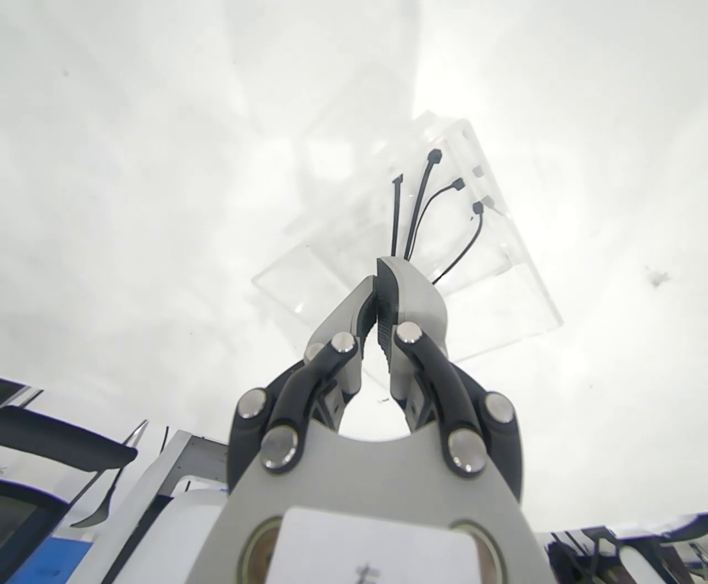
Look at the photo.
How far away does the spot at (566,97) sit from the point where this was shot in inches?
3.7 in
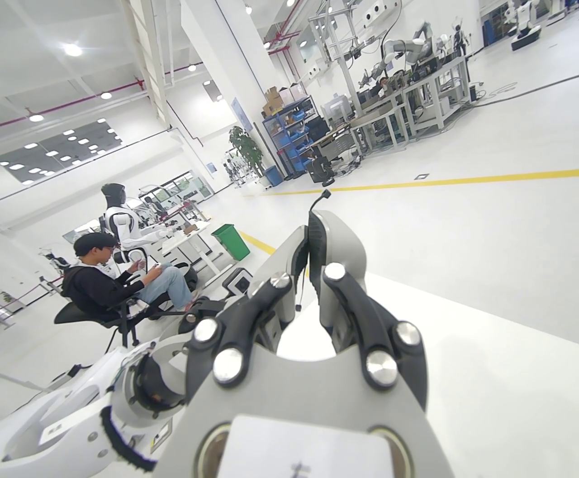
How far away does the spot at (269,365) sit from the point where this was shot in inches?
2.4 in
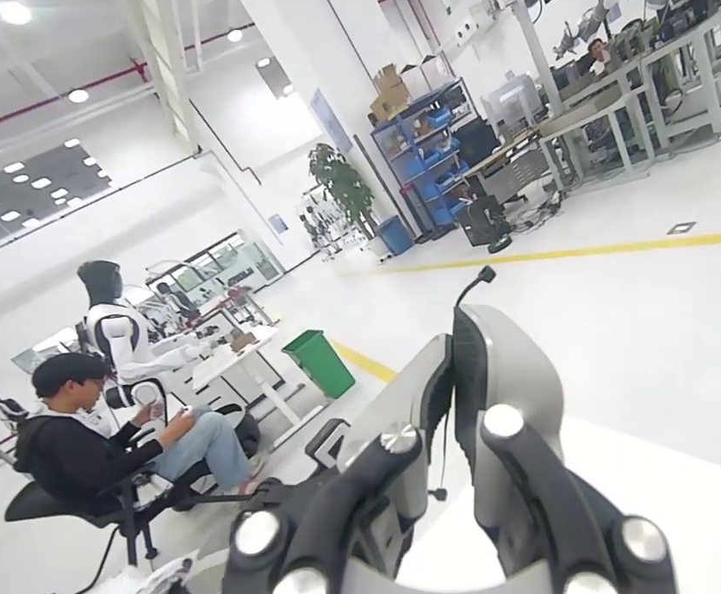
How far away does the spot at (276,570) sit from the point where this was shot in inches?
2.7 in
